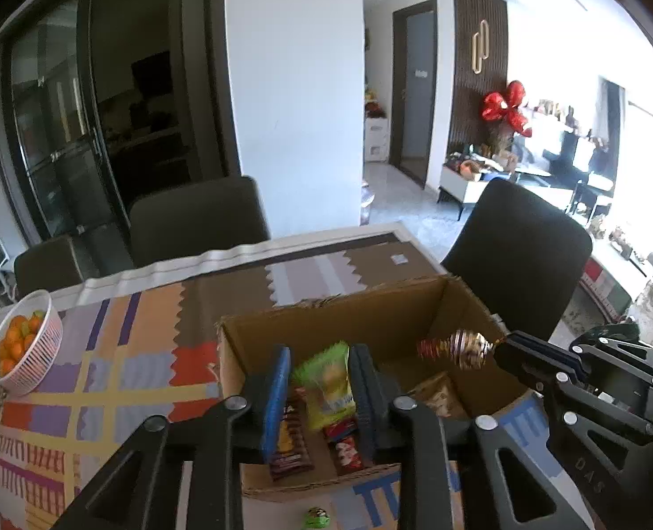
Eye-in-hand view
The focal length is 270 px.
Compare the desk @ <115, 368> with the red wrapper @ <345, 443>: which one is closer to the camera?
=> red wrapper
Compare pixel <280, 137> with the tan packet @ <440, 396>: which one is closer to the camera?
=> tan packet @ <440, 396>
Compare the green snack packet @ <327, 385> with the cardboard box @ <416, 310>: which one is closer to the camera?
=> green snack packet
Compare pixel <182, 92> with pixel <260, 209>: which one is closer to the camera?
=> pixel <260, 209>
